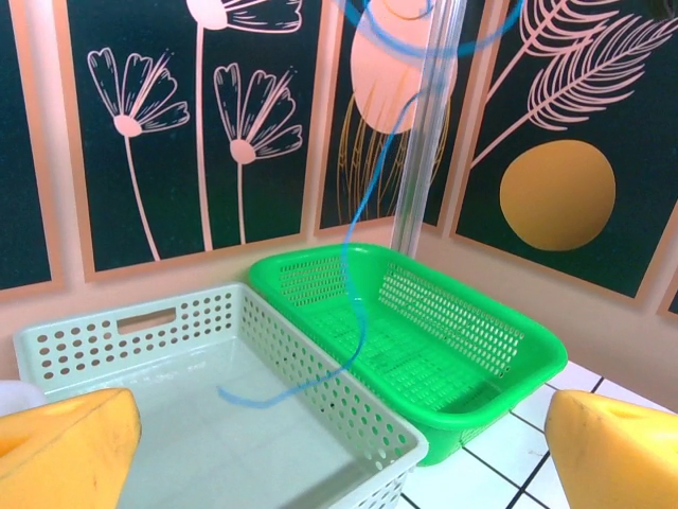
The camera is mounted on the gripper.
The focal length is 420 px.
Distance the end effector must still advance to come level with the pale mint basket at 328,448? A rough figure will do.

9 in

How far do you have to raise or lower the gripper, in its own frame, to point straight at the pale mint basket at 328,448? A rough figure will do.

down 11 in

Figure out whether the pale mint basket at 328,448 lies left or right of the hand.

left

